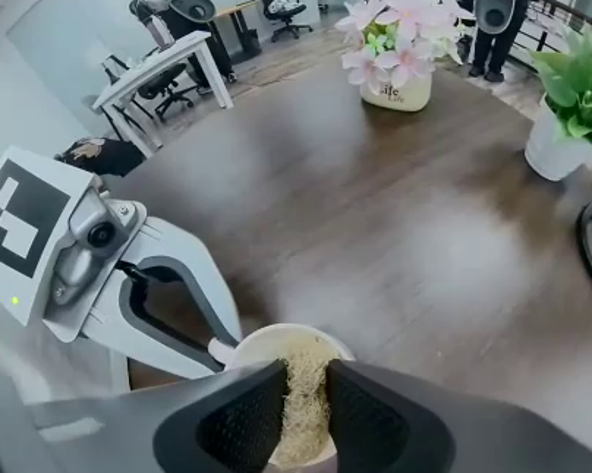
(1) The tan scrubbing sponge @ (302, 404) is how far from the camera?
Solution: I'd say 93 mm.
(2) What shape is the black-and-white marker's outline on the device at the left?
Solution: The marker has a square outline, seen at an angle.
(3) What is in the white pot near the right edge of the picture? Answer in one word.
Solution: Plant
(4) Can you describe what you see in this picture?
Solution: Your gripper's dark fingers hold a tan, fibrous object at a pale cup on a brown wooden table, with another white gripper at the left, potted flowers and a green plant on the table, and an office with desks and chairs behind.
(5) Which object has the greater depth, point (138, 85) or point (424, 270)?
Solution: Point (138, 85) lies farther out.
